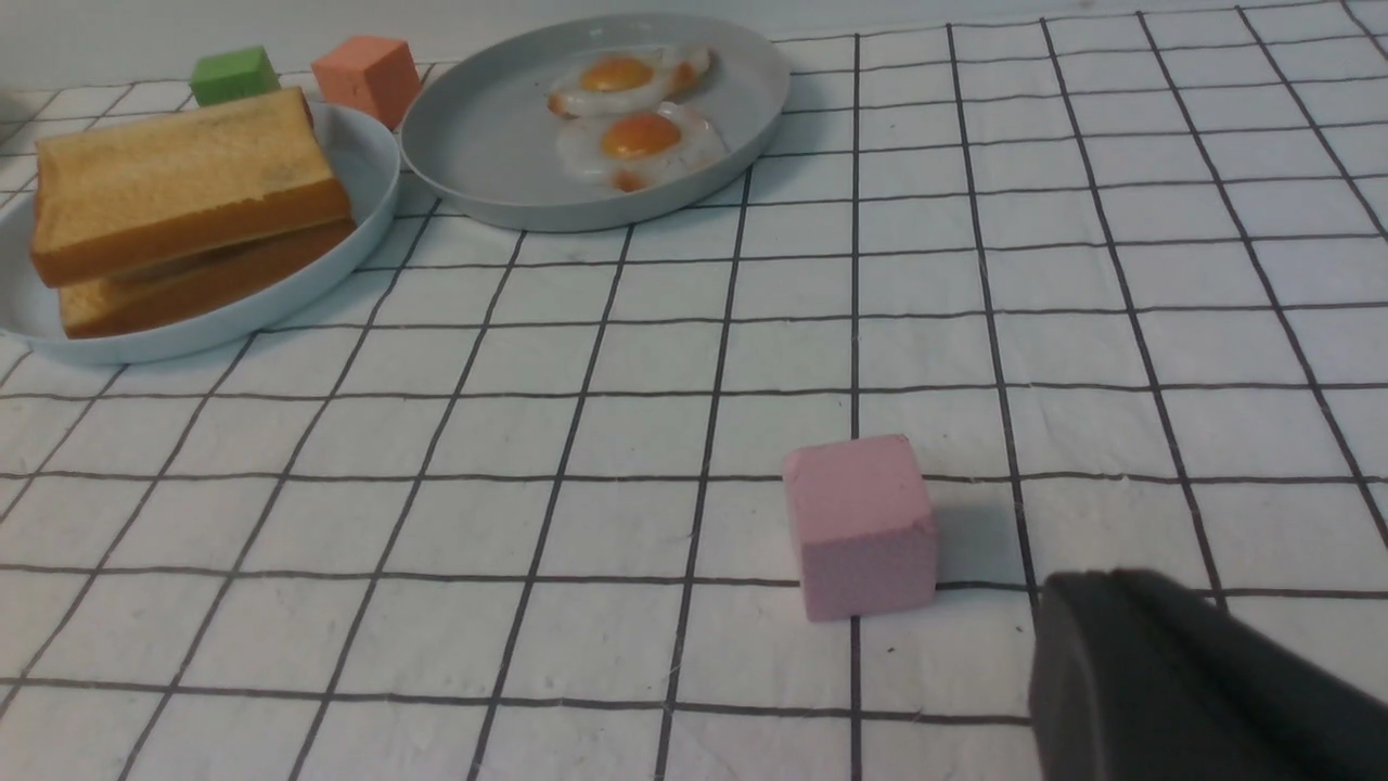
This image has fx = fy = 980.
Depth to the pink block at pixel (855,486), please. (Unit: inches)
Answer:
Around 10.1 inches.
From this photo, how wide is the pink block at pixel (855,486) (inches)?
Answer:
Maybe 1.4 inches.
